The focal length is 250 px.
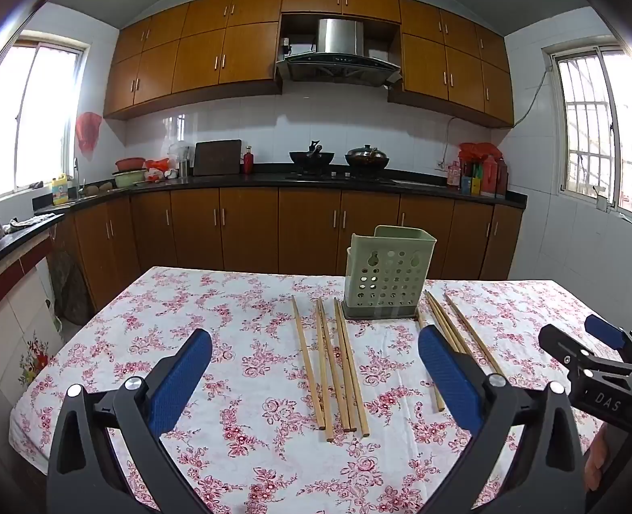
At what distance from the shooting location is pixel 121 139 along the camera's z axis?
1.66m

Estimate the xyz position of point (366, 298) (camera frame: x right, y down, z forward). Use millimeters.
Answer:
(78, 65, 379)

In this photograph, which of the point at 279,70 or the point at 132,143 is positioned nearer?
the point at 279,70

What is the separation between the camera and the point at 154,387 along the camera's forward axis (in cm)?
6.4

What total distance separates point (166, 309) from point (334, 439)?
337 millimetres

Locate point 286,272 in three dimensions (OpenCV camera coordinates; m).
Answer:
(-0.195, 0.103, 1.620)

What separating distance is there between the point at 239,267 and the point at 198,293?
3.955 feet

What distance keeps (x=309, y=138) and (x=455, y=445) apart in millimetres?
2015

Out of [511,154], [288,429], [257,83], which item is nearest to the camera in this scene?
[288,429]

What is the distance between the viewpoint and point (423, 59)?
1.26m

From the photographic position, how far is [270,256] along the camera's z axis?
1576 millimetres

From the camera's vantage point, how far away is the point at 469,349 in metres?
0.30

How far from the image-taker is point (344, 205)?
4.819ft

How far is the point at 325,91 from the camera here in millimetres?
1689

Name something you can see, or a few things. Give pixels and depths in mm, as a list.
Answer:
- table [115,319]: 309 mm
- green perforated holder [387,274]: 363 mm

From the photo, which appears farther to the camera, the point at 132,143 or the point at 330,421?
the point at 132,143

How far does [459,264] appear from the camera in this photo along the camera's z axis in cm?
162.0

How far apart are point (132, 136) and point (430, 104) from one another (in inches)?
107.06
